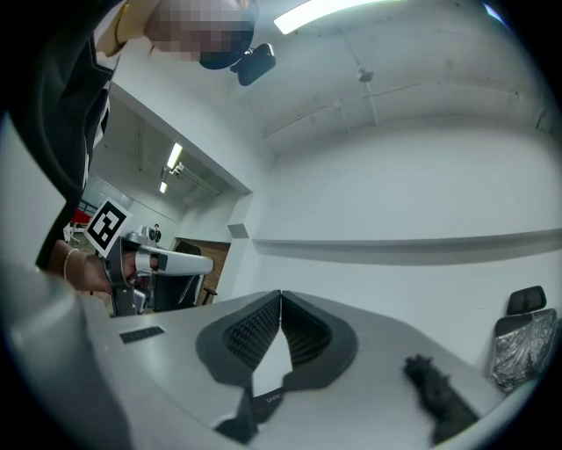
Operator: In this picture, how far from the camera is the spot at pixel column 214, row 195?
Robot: 3.33m
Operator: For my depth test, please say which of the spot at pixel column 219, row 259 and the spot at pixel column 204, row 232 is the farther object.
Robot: The spot at pixel column 204, row 232
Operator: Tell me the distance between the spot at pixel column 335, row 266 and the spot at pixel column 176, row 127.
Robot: 2.16m
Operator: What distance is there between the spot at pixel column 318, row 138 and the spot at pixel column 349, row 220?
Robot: 1.60m
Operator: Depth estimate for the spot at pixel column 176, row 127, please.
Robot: 1.01m
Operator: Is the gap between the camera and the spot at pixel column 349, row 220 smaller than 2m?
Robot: Yes
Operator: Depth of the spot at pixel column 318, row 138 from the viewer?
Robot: 1.91m
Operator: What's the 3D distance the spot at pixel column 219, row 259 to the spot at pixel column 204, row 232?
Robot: 0.90m
